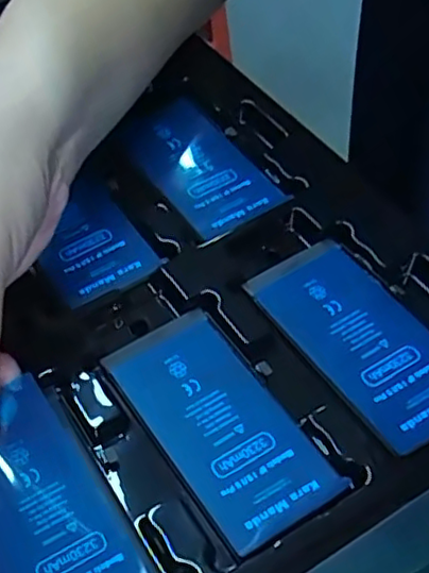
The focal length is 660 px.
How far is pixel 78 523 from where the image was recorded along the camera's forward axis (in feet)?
0.658

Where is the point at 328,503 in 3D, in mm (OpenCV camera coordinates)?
(36, 69, 210)

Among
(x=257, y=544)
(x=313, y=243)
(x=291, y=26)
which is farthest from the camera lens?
(x=291, y=26)

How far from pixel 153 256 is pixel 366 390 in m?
0.095

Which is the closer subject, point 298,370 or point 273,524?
point 273,524

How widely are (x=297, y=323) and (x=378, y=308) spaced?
1.19 inches

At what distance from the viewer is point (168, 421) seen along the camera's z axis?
225 mm

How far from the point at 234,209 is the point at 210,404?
9.2 centimetres

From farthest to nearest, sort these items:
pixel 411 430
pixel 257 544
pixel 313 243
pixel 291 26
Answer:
pixel 291 26 > pixel 313 243 > pixel 411 430 > pixel 257 544

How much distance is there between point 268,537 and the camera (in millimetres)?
202

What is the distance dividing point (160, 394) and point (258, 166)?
0.119 meters

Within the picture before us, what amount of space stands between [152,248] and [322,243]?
0.222 feet

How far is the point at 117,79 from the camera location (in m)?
0.260

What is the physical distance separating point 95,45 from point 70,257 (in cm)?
7.9

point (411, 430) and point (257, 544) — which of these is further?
point (411, 430)

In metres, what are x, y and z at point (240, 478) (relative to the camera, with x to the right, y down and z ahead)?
(0.008, 0.063, 0.213)

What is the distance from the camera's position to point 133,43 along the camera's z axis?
27.3 centimetres

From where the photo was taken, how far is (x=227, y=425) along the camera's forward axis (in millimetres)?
224

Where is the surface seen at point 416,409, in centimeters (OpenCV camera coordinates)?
(6.7, 4.3, 23.2)

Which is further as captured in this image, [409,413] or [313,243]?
[313,243]

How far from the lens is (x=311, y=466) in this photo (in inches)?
8.53

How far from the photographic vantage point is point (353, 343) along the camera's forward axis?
9.75 inches

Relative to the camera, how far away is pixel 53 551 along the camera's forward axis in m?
0.194
